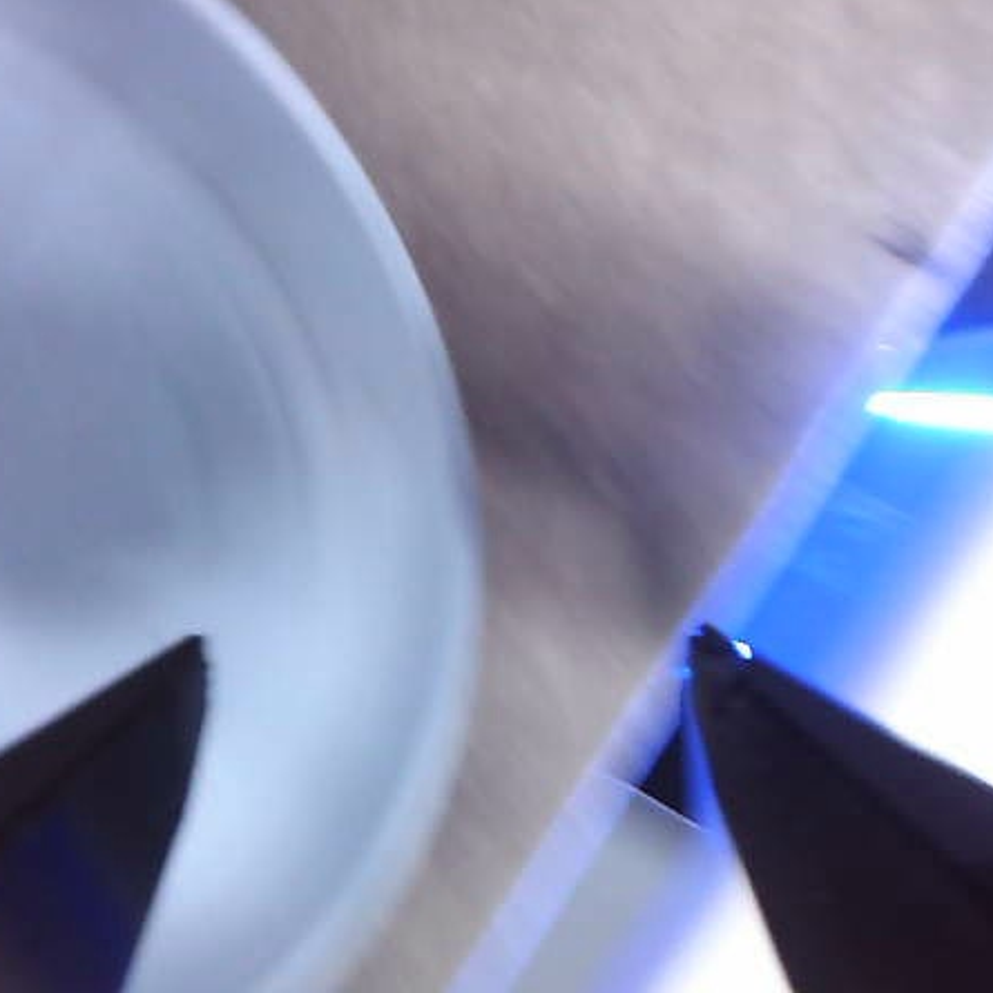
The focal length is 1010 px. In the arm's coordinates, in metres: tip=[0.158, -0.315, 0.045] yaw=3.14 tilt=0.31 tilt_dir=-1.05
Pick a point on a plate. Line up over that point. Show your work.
Plate: pixel (54, 369)
Where the gripper would land: (495, 619)
Gap right in the image ≈ -0.069 m
Gap up in the image ≈ 0.041 m
Image right, in the arm's axes = (cos(yaw), sin(yaw)) = (cos(3.14), sin(3.14)) = (-1.000, 0.002)
Image up, in the arm's axes = (-sin(yaw), cos(yaw)) = (-0.002, -1.000)
Move = gap right × image right + gap up × image up = -0.069 × (-1.000, 0.002) + 0.041 × (-0.002, -1.000) = (0.069, -0.041) m
Goal = tip + move = (0.158, -0.315) + (0.069, -0.041) = (0.227, -0.356) m
Distance to move = √(0.069² + (-0.041)²) = 0.080 m
Lined up before the move (within 0.02 m)? 0.080 ≥ 0.02, so no
